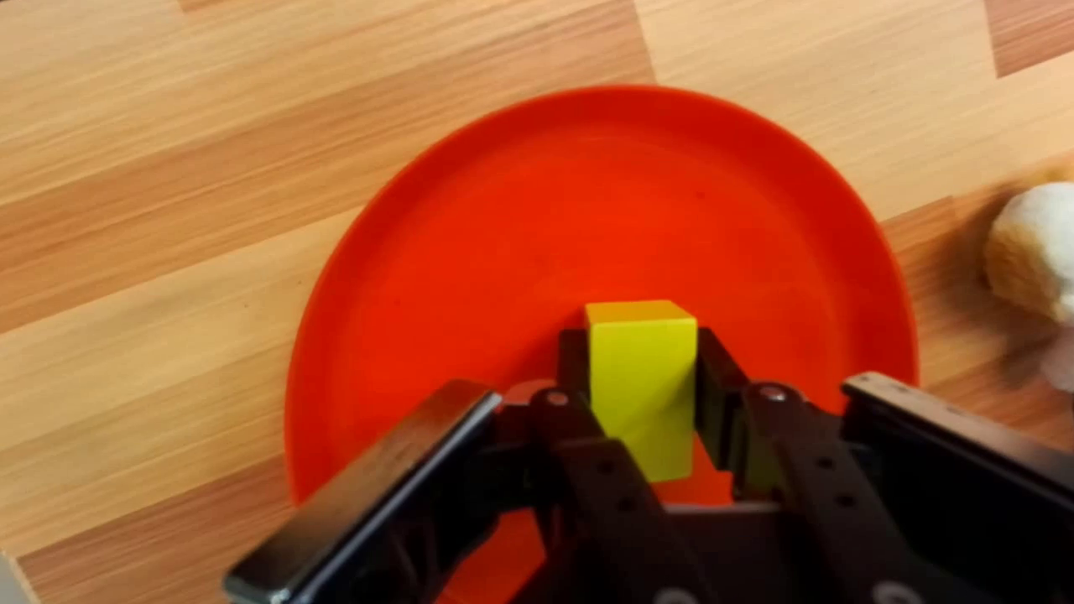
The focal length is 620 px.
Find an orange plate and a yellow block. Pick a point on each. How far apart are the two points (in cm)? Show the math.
Orange plate: pixel (621, 191), depth ≈ 17.9 cm
Yellow block: pixel (643, 332), depth ≈ 15.6 cm
Gap across the image ≈ 4.0 cm
Depth gap = 17.9 - 15.6 = 2.3 cm
Total distance = sqrt(gap across the image^2 + depth gap^2) = sqrt(4.0^2 + 2.3^2) = 4.6 cm
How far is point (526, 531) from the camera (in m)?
0.192
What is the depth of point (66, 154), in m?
0.159
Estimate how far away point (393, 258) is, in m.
0.174
